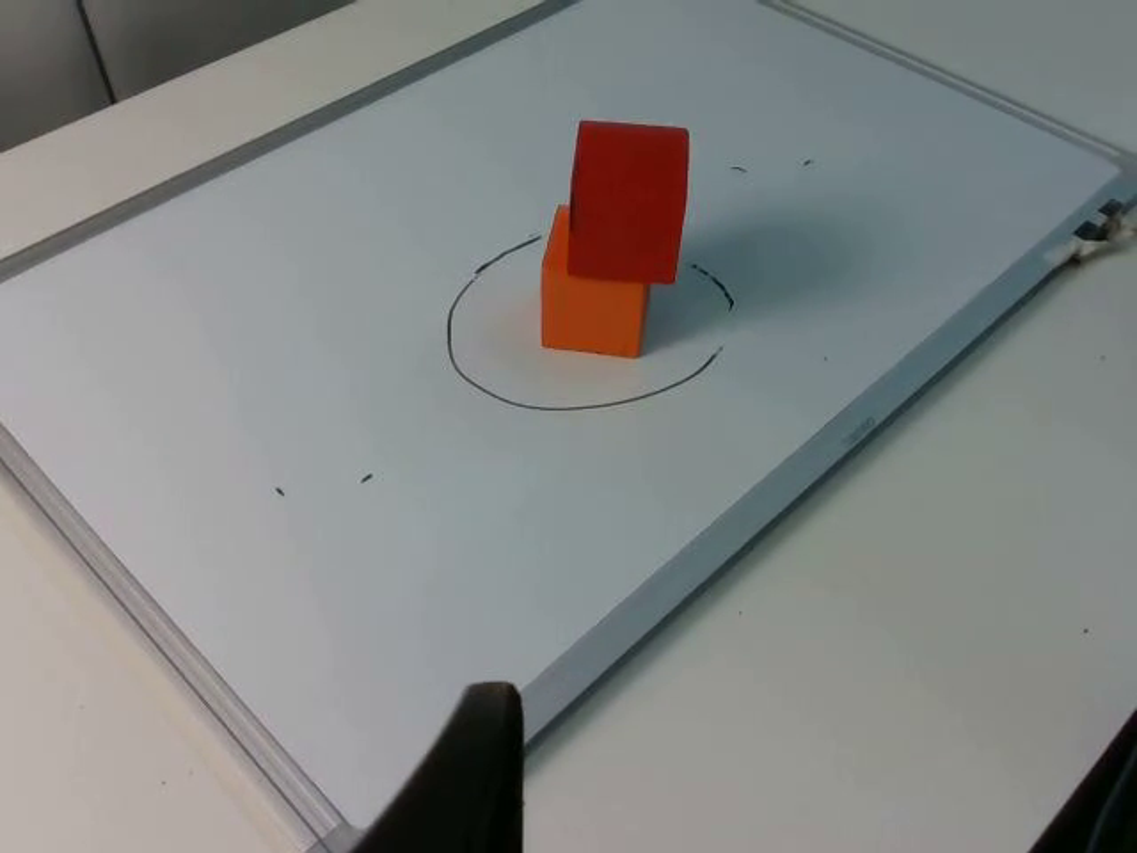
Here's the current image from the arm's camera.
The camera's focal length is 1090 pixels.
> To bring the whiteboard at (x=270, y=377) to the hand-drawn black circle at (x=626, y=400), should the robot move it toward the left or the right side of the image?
right
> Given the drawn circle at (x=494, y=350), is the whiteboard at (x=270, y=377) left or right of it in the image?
left
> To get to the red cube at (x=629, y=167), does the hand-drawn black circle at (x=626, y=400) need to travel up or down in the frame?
up
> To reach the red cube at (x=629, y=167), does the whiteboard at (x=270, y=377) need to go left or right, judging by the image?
right
